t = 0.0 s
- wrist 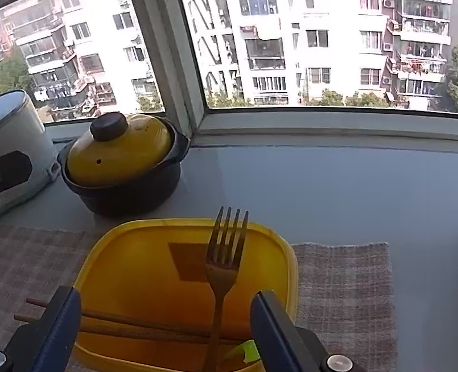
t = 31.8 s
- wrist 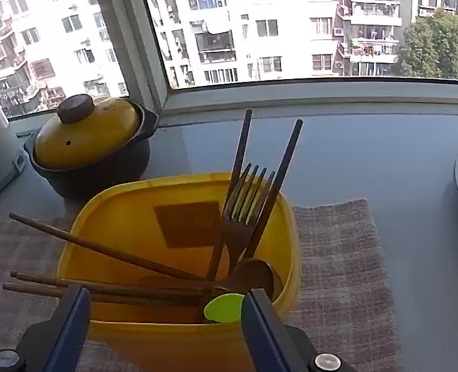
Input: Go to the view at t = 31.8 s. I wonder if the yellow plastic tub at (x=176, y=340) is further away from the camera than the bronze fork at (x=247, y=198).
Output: Nope.
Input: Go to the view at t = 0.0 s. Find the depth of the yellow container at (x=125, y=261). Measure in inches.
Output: 10.3 in.
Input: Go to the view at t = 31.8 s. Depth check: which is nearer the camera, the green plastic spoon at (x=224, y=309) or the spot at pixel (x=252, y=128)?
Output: The green plastic spoon at (x=224, y=309).
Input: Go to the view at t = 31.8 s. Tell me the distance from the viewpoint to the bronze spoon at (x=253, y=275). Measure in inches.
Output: 8.1 in.
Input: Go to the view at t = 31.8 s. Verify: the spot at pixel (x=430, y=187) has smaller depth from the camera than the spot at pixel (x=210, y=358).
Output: Nope.
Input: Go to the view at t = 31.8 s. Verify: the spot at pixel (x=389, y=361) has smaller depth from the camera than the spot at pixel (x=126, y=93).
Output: Yep.
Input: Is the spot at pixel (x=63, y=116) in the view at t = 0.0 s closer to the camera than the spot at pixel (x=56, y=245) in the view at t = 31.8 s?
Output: Nope.
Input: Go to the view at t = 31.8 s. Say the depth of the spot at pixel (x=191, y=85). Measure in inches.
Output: 23.0 in.
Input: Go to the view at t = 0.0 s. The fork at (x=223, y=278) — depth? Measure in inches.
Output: 9.3 in.
